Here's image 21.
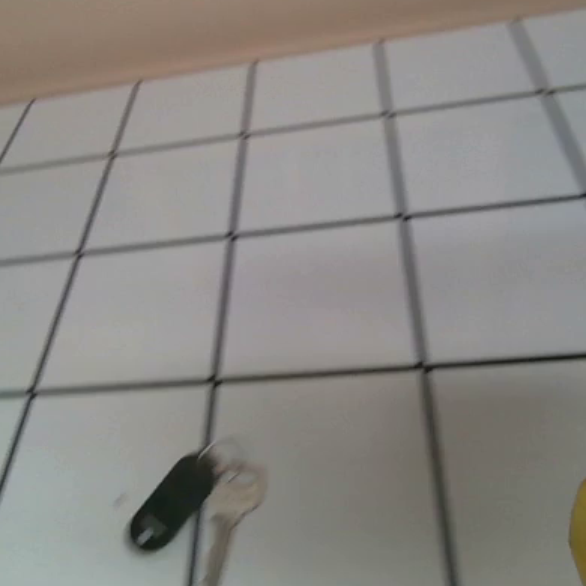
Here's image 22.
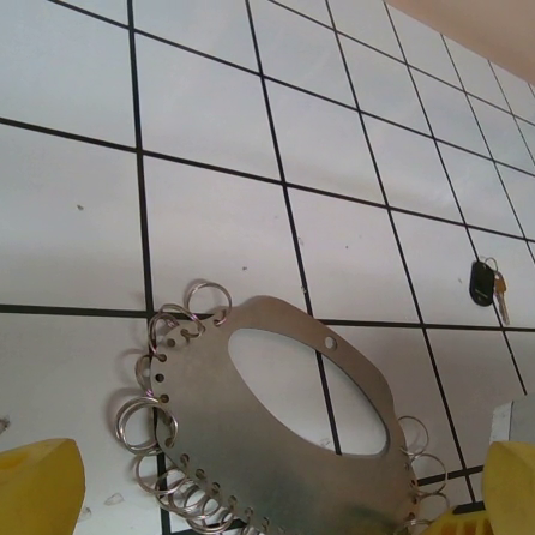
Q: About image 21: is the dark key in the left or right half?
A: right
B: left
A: B
